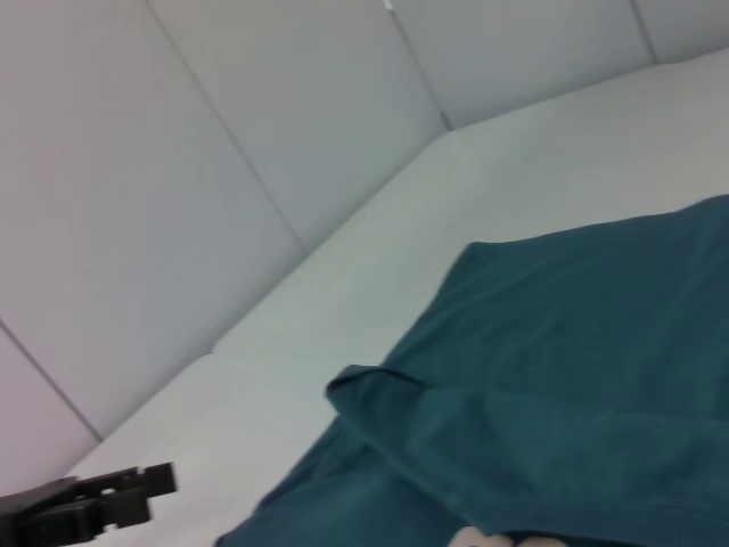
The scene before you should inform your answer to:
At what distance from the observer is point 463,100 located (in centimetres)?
115.6

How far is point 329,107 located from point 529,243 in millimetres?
510

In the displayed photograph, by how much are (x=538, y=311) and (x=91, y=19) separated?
0.638m

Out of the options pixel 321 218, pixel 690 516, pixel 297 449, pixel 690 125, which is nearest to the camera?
pixel 690 516

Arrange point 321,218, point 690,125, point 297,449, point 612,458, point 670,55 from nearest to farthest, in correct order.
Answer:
point 612,458 → point 297,449 → point 690,125 → point 670,55 → point 321,218

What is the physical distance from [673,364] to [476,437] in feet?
0.423

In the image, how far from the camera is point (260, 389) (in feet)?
2.328

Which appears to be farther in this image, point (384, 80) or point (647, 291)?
point (384, 80)

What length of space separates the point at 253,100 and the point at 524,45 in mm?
403

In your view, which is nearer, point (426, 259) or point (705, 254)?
point (705, 254)

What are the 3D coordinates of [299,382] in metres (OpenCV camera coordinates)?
(-0.070, 0.103, 0.674)

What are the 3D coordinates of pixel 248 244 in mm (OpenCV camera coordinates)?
(-171, -45, 969)

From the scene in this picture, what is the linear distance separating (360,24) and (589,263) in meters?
0.688

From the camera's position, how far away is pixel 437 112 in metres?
1.205

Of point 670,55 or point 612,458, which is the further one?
point 670,55

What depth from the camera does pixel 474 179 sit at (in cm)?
91.2

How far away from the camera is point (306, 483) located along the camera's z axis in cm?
49.6

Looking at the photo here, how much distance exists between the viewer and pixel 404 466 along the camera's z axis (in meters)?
0.464

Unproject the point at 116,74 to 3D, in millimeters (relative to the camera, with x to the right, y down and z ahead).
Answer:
(-310, -247, 851)

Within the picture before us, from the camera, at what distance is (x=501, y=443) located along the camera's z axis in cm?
43.4

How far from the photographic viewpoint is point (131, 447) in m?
0.758

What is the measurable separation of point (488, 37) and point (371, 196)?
298 millimetres

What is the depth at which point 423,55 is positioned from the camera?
114.5cm
